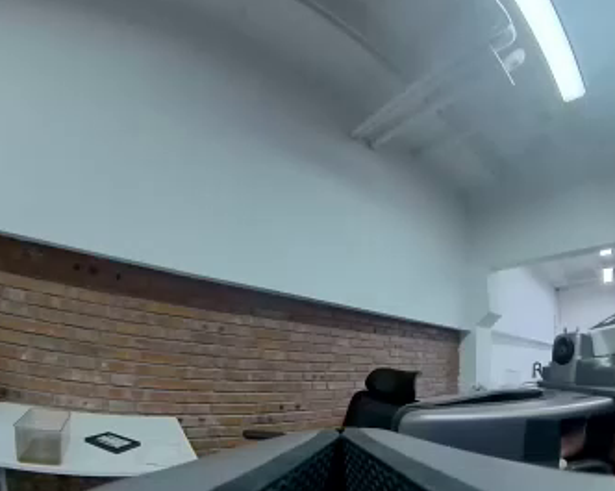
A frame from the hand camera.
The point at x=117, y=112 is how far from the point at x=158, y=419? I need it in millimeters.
Approximately 1483 mm.

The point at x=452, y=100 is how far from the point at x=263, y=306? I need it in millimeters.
Approximately 1880 mm.

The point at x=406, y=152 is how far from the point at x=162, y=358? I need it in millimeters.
Approximately 2599 mm.

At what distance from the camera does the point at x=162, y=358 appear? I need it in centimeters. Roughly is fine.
I'd say 120 cm.

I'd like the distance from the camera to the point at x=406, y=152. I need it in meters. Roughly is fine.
Looks like 2.61 m.

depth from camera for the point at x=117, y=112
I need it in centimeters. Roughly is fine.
126 cm.

